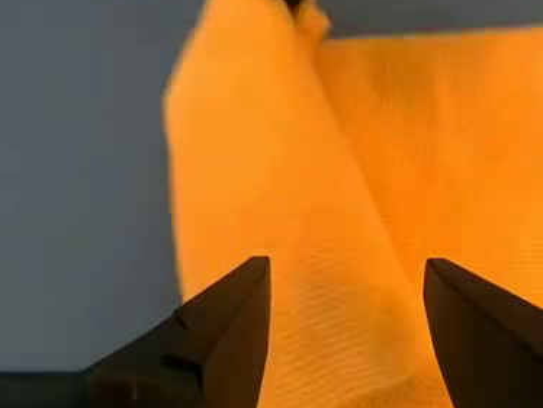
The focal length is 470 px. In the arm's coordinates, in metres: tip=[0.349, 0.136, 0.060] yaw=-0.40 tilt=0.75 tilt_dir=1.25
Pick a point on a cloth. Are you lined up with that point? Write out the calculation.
Cloth: at (536, 153)
Spot straight below the gripper: (349, 299)
Offset right in the image ≈ 0.070 m
Offset up in the image ≈ 0.057 m
Image right, in the arm's axes = (cos(yaw), sin(yaw)) = (cos(-0.40), sin(-0.40)) = (0.921, -0.389)
Image up, in the arm's axes = (-sin(yaw), cos(yaw)) = (0.389, 0.921)
Move = offset right × image right + offset up × image up = 0.070 × (0.921, -0.389) + 0.057 × (0.389, 0.921) = (0.087, 0.025) m
Target = tip + move = (0.349, 0.136) + (0.087, 0.025) = (0.436, 0.161) m
Length of the move = √(0.087² + 0.025²) = 0.091 m
Lined up (within 0.02 m)? 0.091 ≥ 0.02, so no
